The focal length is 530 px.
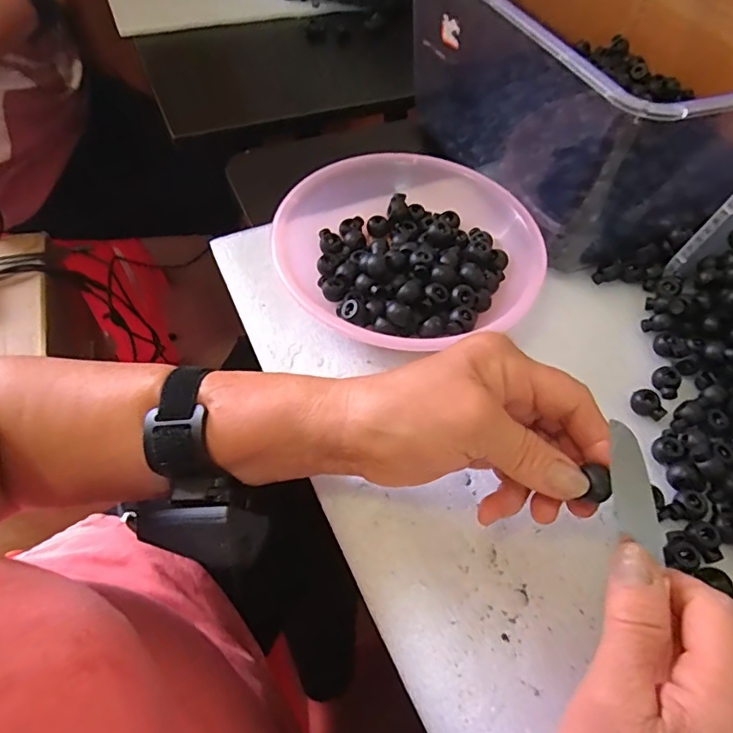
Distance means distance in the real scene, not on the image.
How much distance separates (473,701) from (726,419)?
23.5 cm

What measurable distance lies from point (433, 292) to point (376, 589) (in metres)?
0.191

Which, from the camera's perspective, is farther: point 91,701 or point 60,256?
point 60,256

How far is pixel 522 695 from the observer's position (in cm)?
25.7

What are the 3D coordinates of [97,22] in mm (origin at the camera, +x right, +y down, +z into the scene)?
(-367, -468, 720)

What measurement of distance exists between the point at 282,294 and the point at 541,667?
27.9 centimetres

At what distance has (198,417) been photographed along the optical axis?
0.271 metres

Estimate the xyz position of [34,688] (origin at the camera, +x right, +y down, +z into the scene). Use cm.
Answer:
(-11.7, 11.4, 18.7)

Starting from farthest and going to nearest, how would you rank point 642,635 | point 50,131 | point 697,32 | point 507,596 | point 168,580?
point 50,131 → point 697,32 → point 168,580 → point 507,596 → point 642,635

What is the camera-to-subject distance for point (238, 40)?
2.072ft

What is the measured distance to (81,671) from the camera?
0.665 ft

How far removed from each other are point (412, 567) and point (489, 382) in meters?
0.118

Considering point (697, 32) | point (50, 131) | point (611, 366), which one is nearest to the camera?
point (611, 366)

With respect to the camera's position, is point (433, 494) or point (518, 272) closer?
point (433, 494)

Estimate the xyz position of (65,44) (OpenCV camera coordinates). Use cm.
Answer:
(-42.0, -44.9, 73.7)

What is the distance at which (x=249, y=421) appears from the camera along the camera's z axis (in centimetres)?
26.4

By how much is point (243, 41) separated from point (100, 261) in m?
0.393

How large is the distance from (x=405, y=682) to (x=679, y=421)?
0.231 m

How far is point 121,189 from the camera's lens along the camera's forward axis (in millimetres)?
801

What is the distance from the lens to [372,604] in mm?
285

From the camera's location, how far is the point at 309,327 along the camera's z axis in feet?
1.221

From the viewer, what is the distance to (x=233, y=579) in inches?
21.78

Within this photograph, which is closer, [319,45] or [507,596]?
[507,596]
